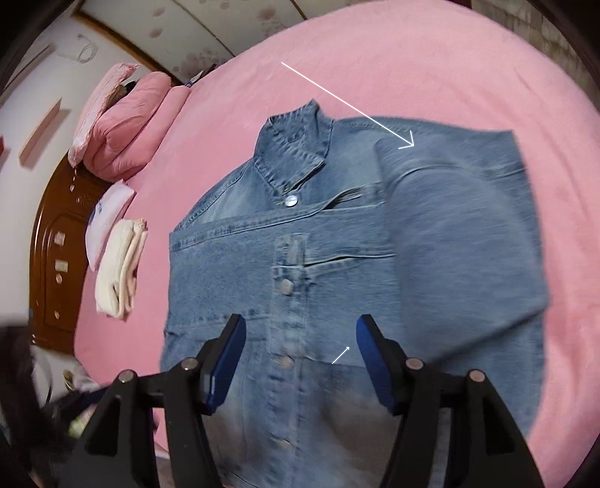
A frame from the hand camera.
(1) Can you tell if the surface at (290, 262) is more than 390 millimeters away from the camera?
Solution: no
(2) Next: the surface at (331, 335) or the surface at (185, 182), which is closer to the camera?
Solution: the surface at (331, 335)
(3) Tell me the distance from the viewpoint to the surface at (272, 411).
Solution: Looks like 218 millimeters.
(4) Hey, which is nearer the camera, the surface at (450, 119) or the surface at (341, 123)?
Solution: It looks like the surface at (450, 119) is nearer.
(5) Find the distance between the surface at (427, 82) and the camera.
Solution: I'd say 249 millimeters.
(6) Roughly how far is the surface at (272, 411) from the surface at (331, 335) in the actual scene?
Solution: It's about 115 millimeters.
